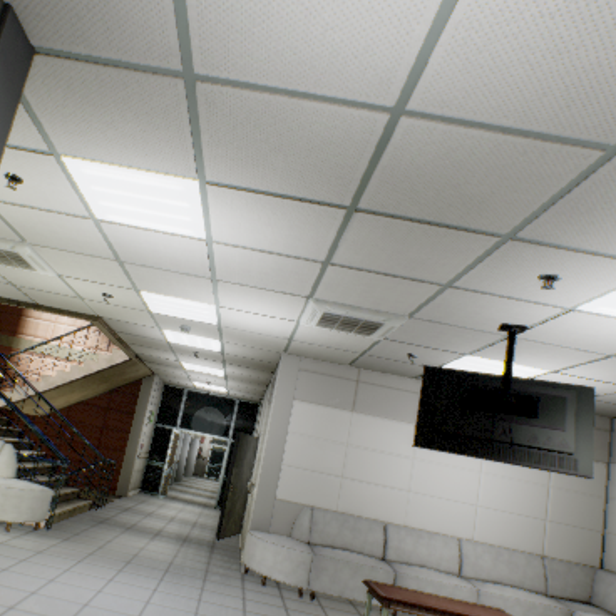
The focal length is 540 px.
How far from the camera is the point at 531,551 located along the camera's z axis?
26.6 ft

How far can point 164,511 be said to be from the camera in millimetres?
11906

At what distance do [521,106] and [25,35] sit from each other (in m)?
2.26

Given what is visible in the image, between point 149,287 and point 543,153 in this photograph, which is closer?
point 543,153

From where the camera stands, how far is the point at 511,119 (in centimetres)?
265

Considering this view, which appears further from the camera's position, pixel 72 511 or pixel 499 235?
pixel 72 511

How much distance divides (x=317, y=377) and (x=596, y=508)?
4.47 m

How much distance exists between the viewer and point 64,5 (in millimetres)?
2261

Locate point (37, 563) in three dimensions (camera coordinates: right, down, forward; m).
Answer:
(-2.99, 2.83, 5.34)

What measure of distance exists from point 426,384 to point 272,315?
1.91 meters

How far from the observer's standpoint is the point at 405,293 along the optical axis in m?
4.99

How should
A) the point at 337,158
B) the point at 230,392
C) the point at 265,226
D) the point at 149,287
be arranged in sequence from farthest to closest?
the point at 230,392 → the point at 149,287 → the point at 265,226 → the point at 337,158

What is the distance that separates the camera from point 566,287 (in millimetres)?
4333

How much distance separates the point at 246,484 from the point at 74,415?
5.47m

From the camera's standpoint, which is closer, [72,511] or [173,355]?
[72,511]

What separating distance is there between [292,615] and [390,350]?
337cm

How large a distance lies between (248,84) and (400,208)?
1.33 metres

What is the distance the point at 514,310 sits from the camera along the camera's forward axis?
4.97 meters

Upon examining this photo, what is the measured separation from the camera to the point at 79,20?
2.33 m

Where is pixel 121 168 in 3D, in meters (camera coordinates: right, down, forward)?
(-1.27, -0.93, 3.53)

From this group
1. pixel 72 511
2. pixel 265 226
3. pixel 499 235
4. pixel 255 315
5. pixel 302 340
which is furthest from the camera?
pixel 72 511

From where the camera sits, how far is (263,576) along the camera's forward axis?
6.91 metres

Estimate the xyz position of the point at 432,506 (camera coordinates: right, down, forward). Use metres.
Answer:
(1.78, 2.96, 8.08)
